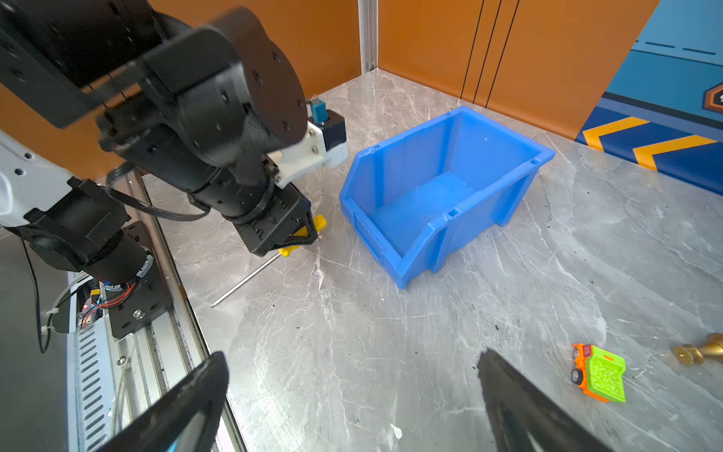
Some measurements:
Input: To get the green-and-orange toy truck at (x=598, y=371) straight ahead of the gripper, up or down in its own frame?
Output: Go down.
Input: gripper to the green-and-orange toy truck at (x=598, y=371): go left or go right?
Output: Right, as far as I can tell.
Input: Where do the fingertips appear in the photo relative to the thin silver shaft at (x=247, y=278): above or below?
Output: In the photo, the fingertips are below the thin silver shaft at (x=247, y=278).
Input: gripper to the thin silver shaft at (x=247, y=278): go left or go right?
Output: Left, as far as I can tell.
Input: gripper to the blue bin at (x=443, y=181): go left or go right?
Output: Right, as far as I can tell.
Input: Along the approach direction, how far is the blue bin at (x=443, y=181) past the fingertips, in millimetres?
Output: 378 mm from the fingertips.
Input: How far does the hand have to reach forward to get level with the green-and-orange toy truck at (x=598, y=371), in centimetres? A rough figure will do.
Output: 9 cm or so.
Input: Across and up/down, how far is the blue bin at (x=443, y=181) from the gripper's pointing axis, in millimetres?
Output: Move 169 mm right and 64 mm down.
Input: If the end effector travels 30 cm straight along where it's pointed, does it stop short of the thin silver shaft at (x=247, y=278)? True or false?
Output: False.
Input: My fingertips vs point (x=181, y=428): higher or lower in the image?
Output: The fingertips are higher in the image.
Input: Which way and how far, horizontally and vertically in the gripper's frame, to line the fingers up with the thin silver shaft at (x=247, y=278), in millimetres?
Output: You'd move 152 mm left and 153 mm down.
